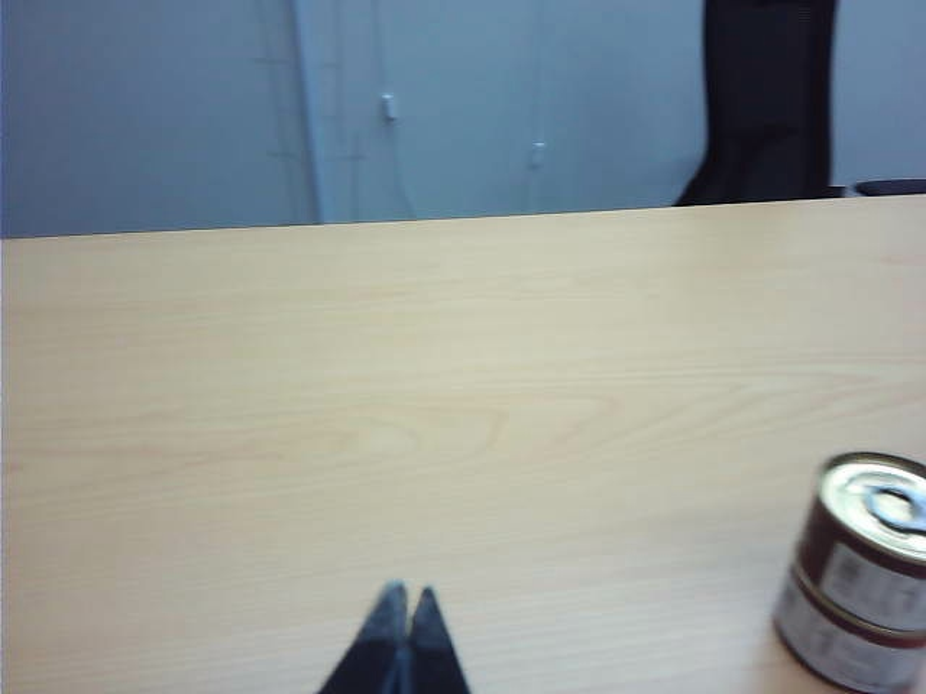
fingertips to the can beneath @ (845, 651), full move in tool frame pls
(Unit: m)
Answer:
0.14 m right; 0.13 m down; 0.09 m forward
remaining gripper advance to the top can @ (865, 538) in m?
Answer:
0.10 m
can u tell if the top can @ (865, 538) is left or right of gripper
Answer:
Right
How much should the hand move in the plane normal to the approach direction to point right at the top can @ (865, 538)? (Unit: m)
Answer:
0.14 m right; 0.09 m down
